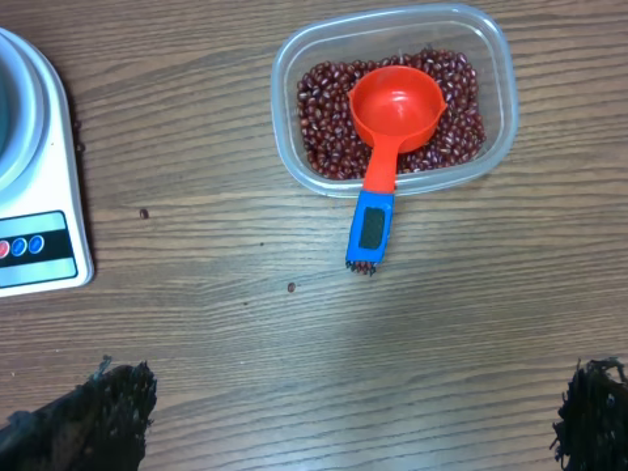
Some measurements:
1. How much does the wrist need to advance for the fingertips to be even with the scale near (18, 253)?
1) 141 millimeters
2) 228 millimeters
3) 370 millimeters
2
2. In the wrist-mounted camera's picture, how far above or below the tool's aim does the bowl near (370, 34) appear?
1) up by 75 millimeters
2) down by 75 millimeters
1
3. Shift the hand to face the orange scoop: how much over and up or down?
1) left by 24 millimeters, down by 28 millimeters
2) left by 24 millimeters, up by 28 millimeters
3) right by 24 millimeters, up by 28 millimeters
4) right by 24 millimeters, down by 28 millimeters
3
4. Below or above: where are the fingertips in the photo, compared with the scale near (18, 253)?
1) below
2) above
1
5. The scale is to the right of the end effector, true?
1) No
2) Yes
1
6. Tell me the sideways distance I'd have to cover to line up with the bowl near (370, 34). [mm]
right by 4 millimeters
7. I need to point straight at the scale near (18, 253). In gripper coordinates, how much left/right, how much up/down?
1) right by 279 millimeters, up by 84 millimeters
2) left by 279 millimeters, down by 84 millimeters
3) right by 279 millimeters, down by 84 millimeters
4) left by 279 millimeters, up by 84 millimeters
2
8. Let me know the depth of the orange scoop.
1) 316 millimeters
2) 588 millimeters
1
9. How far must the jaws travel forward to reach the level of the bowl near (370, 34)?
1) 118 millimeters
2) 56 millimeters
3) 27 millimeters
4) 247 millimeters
4
